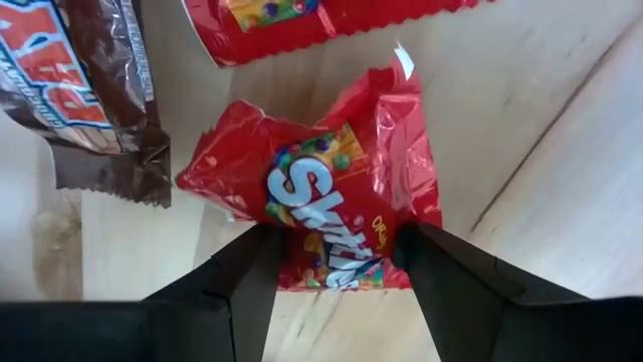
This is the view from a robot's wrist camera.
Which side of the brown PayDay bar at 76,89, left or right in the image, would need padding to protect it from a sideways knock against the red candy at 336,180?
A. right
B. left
A.

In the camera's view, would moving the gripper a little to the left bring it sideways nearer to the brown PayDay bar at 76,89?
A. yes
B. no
A.

